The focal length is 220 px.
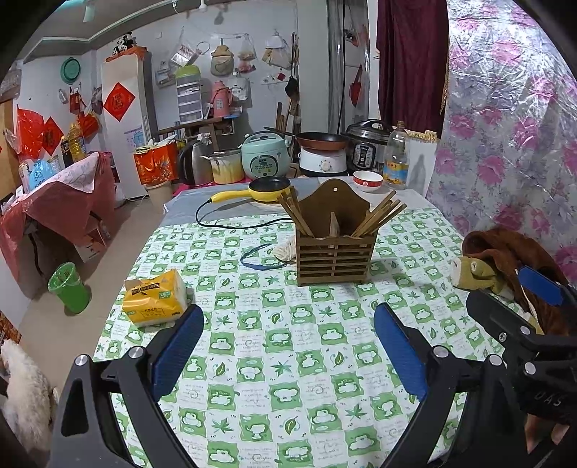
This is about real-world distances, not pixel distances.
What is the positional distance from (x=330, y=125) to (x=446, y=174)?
1.742 m

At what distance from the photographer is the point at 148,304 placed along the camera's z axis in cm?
32.4

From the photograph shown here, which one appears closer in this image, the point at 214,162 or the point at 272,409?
the point at 272,409

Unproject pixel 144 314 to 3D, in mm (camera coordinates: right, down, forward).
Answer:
(-261, 125, 323)

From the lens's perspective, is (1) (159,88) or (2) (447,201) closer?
(2) (447,201)

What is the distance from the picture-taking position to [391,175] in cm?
81.1

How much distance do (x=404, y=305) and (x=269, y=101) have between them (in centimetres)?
237.1

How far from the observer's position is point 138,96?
1.421 metres

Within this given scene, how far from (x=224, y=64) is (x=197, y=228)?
2101 mm

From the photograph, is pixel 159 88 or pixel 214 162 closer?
pixel 214 162

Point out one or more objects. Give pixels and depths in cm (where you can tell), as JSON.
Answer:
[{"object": "small yellow pan", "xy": [266, 189], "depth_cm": 72.9}, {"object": "plush toy", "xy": [505, 266]}, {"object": "brown slatted wooden utensil holder", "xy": [335, 248], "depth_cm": 38.4}, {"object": "yellow tissue pack", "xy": [154, 297], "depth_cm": 33.3}, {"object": "green-and-white checked tablecloth", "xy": [289, 341], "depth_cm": 33.8}]

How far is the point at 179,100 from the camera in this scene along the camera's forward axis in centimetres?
154.5

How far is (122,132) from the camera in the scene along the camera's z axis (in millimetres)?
1610

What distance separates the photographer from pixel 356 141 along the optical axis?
0.907 meters

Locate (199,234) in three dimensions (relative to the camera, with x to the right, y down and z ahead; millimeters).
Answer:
(-253, -31, 589)

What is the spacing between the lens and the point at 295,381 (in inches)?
11.15

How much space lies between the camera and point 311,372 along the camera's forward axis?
294mm

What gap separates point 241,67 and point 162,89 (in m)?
0.911
